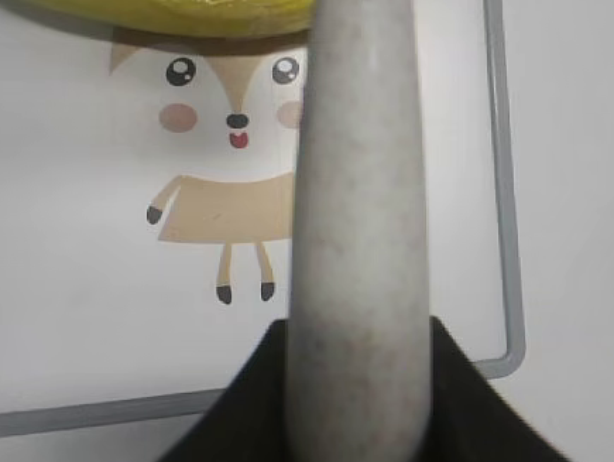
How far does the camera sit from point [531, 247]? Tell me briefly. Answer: That's 282 millimeters.
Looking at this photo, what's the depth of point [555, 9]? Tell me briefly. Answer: Roughly 285 millimeters from the viewpoint.
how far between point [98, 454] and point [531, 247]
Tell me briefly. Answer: 186 millimeters or so.
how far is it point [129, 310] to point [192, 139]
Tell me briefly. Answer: It's about 67 millimeters.
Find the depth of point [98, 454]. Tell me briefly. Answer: That's 263 millimeters.
